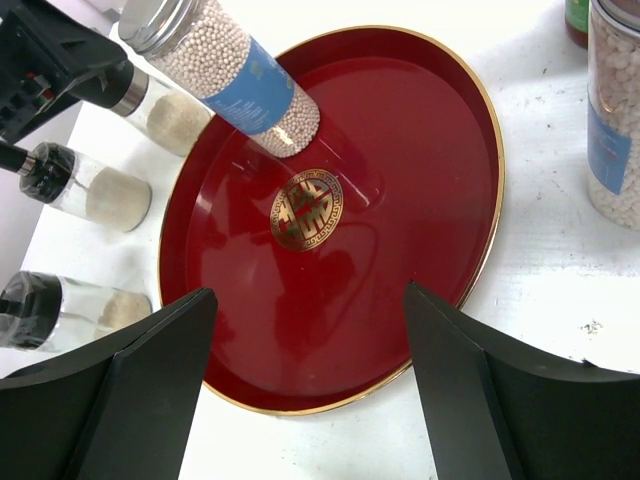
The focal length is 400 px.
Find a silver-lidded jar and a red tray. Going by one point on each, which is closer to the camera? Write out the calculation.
Silver-lidded jar: pixel (190, 39), depth: about 23.3 cm
Red tray: pixel (403, 162), depth: about 27.9 cm
Comparison: 23.3 < 27.9
Answer: silver-lidded jar
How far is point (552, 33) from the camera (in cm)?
25.2
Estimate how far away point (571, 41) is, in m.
0.24
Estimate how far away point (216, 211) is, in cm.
37.7
